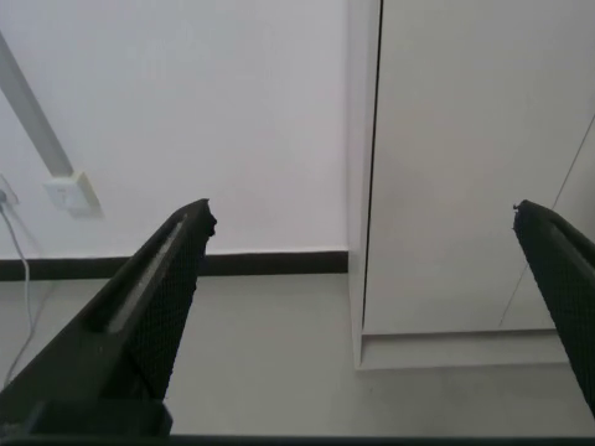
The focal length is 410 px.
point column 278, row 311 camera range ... 798 millimeters
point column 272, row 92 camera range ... 615 millimeters
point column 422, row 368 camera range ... 701 millimeters
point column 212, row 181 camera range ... 725 millimeters
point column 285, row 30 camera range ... 560 millimeters
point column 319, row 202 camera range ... 744 millimeters
